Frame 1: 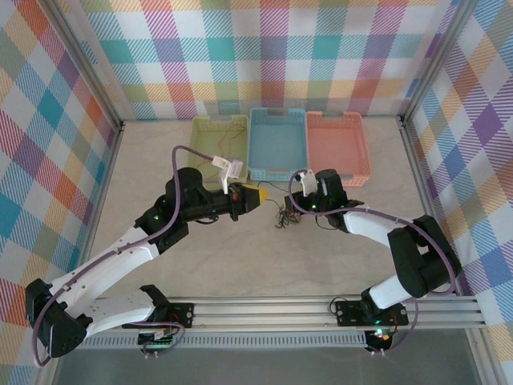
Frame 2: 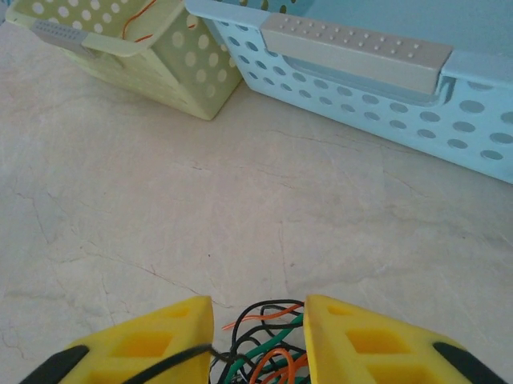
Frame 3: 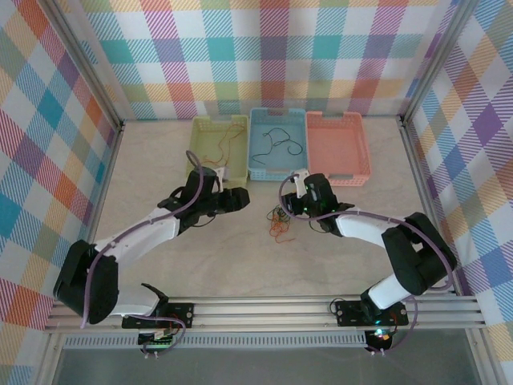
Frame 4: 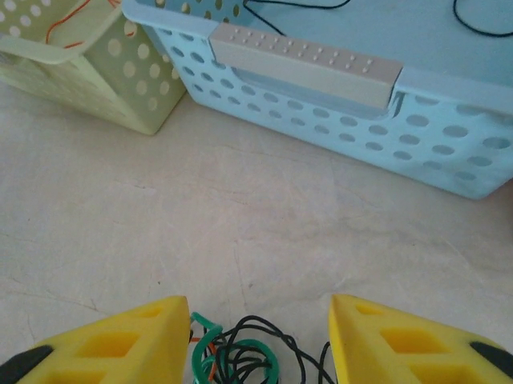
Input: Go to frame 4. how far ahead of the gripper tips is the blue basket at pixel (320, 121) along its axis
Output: 3.9 inches
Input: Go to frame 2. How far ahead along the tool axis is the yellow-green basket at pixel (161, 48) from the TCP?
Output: 5.1 inches
